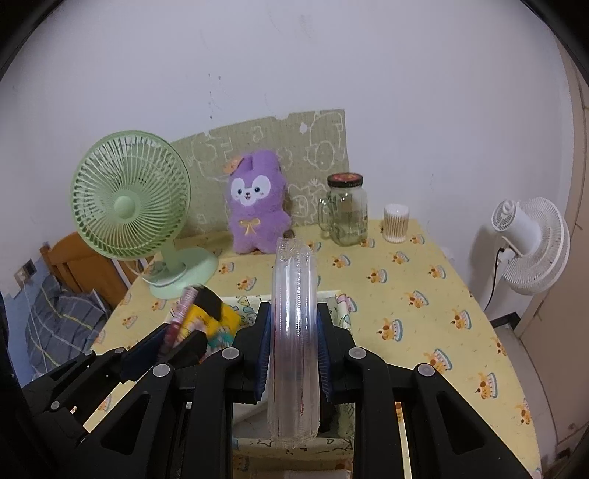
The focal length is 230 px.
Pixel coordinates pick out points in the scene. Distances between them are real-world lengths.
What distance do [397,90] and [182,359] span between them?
0.59m

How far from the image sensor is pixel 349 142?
0.46 metres

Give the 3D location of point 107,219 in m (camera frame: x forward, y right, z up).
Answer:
(0.256, -0.281, 0.050)

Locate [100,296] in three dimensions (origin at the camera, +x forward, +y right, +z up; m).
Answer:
(0.733, -0.867, -0.198)

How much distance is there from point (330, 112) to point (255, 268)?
0.38 m

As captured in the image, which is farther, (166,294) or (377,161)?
(377,161)

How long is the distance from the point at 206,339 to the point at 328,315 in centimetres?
8.9

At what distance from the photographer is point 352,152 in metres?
0.47

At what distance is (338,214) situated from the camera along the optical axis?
439 mm

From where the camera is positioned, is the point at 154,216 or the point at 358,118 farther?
the point at 358,118

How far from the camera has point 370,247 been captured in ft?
1.49

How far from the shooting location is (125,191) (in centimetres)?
25.3

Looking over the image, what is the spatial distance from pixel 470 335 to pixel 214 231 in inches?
24.48

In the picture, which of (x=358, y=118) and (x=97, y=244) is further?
(x=358, y=118)

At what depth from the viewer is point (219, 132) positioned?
0.46 m

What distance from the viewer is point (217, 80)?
0.39 m

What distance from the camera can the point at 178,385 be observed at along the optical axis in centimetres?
6.3

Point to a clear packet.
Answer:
[293,331]
